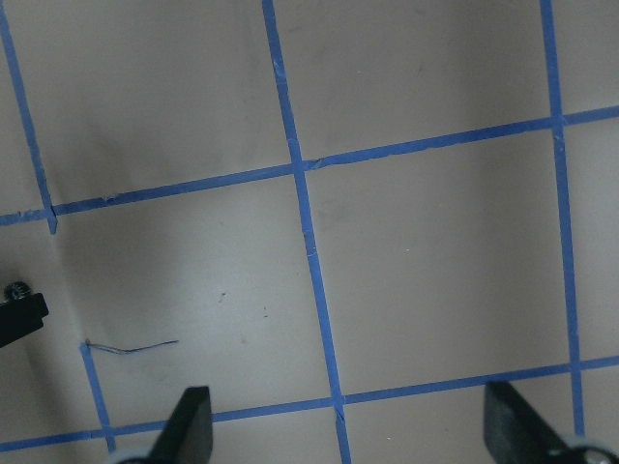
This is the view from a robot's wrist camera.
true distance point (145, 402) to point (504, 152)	17.2 in.
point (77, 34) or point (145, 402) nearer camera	Point (77, 34).
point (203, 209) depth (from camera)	16.9 in.
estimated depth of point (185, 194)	16.9 in.
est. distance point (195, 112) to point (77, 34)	5.0 in.
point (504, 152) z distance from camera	16.2 in.
